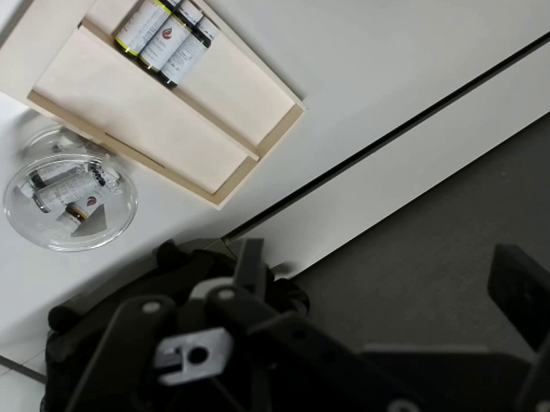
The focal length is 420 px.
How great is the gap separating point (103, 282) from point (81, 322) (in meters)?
0.061

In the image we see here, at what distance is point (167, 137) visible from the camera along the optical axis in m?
0.505

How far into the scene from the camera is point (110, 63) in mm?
437

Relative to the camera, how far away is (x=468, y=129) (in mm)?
705

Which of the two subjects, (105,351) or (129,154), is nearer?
(105,351)

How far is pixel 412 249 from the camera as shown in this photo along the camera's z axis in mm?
710

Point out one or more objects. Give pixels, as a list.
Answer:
- clear tub (70, 199)

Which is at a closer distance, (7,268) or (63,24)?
(63,24)

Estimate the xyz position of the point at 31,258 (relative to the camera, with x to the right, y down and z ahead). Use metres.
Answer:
(-0.298, 0.065, 0.535)

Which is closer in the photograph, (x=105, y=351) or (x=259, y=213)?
(x=105, y=351)

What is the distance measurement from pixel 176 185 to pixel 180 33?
0.588 ft

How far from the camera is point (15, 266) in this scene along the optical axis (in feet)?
1.749

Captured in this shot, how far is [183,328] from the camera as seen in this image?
0.111 m

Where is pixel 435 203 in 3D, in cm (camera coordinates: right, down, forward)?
(29.1, -0.4, 74.6)

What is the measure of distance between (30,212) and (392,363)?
43.6cm

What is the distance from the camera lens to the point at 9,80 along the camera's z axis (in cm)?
39.6

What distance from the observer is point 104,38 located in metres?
0.411

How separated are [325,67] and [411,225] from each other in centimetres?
34.4
